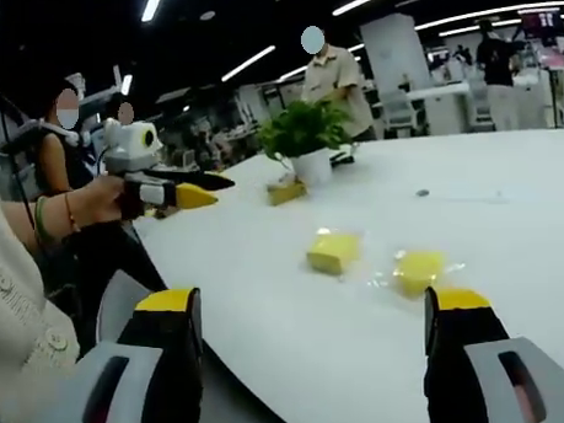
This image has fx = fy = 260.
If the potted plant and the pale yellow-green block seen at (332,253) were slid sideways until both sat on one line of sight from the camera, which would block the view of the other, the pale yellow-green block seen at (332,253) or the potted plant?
the pale yellow-green block

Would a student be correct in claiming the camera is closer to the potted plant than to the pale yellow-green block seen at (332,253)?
no

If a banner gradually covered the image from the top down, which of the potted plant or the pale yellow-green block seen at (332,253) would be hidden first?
the potted plant

